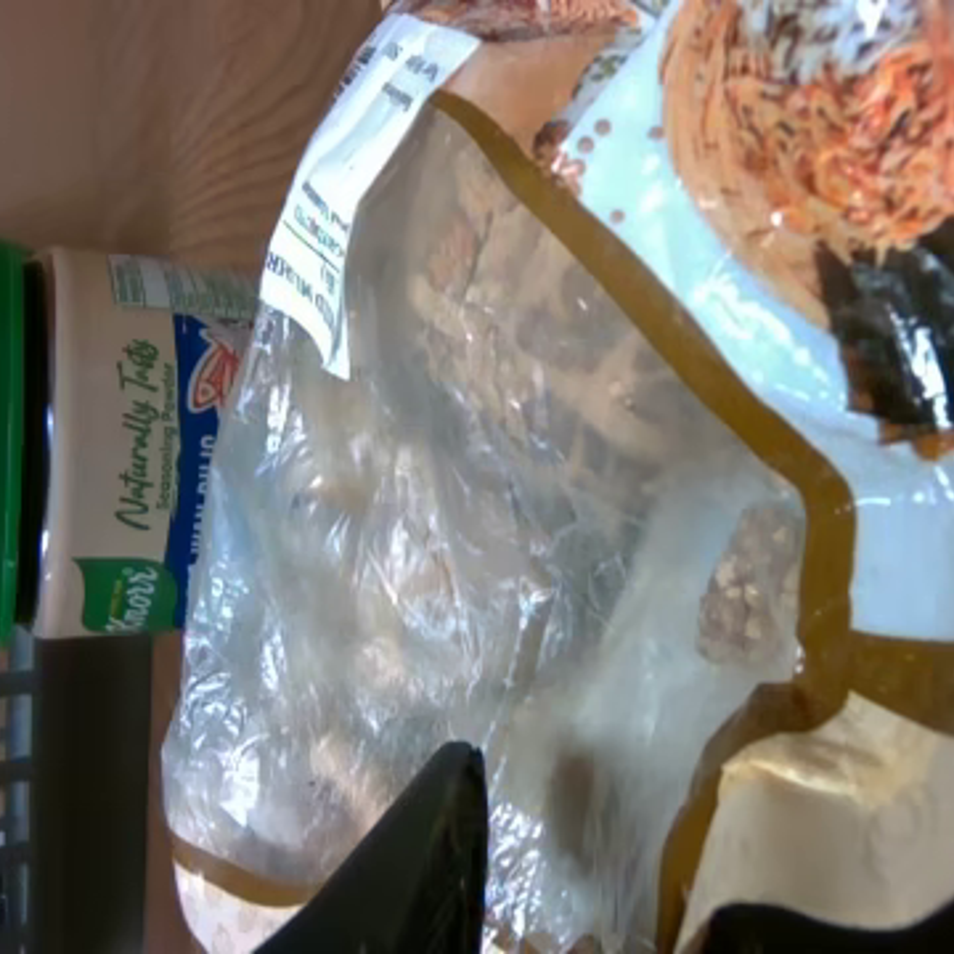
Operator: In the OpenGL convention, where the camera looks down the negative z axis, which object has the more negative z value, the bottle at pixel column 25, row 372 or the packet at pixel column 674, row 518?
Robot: the bottle
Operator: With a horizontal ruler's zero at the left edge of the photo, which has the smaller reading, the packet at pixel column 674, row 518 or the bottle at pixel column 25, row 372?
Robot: the bottle
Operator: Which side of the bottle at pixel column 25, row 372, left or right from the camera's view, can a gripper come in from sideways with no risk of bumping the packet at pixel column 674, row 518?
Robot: left
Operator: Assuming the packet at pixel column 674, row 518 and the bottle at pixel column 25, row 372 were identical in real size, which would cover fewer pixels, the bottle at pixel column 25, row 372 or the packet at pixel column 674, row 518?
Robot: the bottle
